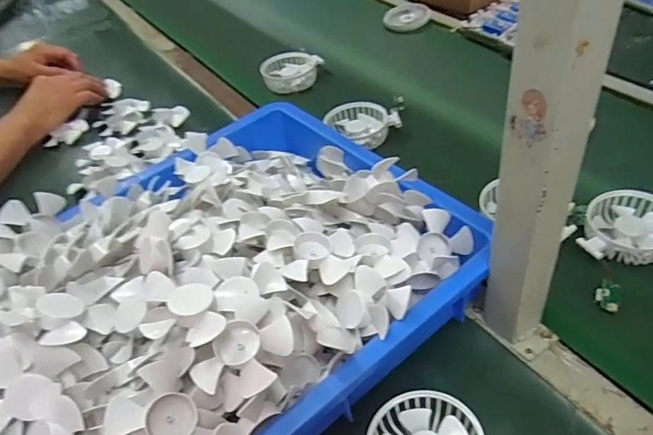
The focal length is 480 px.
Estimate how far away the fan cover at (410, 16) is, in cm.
95.7
